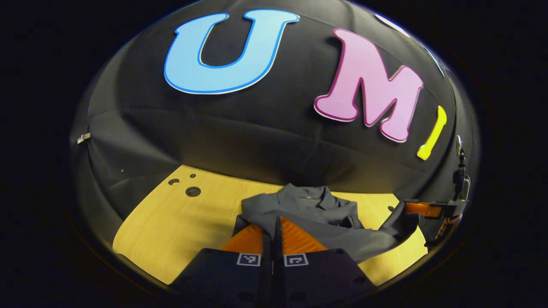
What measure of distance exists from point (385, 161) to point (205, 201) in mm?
635

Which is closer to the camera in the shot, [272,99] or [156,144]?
[272,99]

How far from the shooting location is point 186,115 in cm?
31.4

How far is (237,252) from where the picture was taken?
0.073 m

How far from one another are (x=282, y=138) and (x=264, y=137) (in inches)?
1.89

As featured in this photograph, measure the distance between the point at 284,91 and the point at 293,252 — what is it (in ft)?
0.999

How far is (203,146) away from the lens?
402mm

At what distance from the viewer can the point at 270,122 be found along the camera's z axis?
31.8 centimetres

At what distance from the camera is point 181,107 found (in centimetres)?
29.5

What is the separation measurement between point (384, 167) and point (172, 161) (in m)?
0.868

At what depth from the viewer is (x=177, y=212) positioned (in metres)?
0.303

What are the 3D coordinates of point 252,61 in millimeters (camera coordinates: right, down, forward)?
(-43, -228, 219)

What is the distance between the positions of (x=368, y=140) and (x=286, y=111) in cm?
25.1

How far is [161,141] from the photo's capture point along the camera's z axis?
0.397 meters

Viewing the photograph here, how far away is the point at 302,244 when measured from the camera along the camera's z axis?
0.085m

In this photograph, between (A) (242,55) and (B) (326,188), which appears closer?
(A) (242,55)

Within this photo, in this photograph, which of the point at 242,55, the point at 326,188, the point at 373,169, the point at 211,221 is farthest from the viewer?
the point at 326,188

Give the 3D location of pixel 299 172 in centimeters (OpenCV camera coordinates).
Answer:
(8.8, 5.6, 44.0)

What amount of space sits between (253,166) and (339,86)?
36.1 cm

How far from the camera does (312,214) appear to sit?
0.398m

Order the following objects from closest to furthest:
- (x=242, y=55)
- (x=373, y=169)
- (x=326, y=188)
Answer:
1. (x=242, y=55)
2. (x=373, y=169)
3. (x=326, y=188)

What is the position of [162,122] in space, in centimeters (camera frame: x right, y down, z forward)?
(-37.1, -13.0, 33.3)
